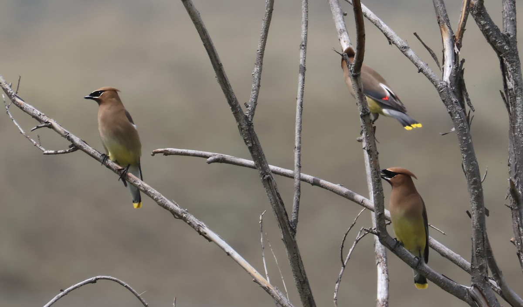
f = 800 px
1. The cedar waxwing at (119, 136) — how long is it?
16.4 cm
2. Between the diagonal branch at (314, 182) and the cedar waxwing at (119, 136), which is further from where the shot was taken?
the cedar waxwing
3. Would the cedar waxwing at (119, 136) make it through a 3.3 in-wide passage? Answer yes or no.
yes
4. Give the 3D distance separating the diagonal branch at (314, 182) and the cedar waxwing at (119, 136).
30.6 cm
